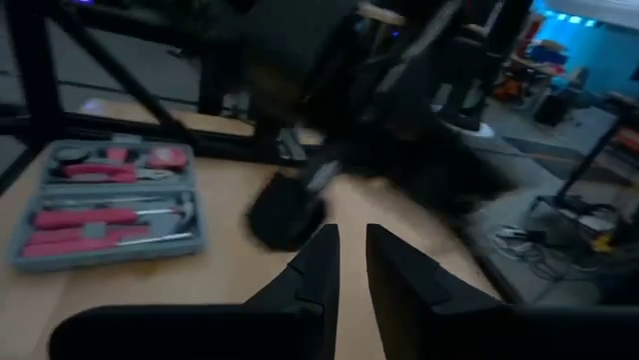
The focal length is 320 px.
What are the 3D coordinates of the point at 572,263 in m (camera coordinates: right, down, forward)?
(1.683, 0.554, 2.158)

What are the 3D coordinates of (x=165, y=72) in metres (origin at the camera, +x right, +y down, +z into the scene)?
(-1.395, -0.961, 2.848)

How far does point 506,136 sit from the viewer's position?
4058 mm

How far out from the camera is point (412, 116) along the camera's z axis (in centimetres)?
17.0

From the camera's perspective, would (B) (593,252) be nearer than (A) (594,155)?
Yes

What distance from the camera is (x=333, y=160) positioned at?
0.589 ft

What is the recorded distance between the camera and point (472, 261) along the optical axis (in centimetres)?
58.8

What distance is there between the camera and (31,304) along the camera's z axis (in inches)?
12.85

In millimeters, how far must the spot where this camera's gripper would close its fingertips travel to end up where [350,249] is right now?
427

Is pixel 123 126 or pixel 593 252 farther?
pixel 593 252

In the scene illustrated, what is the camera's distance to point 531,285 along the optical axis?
1862 millimetres

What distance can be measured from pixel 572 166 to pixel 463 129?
9.856 feet

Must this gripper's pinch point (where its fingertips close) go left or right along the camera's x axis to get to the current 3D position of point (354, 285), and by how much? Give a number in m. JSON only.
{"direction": "right", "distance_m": 0.036}

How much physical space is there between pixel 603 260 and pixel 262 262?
8.433 feet

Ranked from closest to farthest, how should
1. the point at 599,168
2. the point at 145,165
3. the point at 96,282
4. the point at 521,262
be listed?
the point at 96,282 < the point at 145,165 < the point at 521,262 < the point at 599,168

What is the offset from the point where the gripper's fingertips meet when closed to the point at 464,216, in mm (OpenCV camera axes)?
(64, 0, 60)

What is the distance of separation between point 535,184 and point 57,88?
364.1 cm

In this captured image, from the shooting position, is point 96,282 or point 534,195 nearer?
point 96,282

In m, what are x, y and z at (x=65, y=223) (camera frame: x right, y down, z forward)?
(-0.316, 0.052, 0.394)

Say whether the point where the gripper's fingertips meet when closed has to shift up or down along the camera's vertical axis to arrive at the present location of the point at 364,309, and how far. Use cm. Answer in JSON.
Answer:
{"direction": "down", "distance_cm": 15.4}

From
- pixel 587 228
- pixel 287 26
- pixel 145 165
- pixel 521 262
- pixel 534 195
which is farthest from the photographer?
pixel 534 195

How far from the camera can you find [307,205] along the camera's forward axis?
0.182 metres

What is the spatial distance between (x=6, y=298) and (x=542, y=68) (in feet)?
20.102

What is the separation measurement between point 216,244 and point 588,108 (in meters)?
5.864

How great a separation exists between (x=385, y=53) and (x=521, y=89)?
19.738ft

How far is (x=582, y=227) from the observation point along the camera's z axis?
2.276 meters

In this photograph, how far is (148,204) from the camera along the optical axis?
1.502 feet
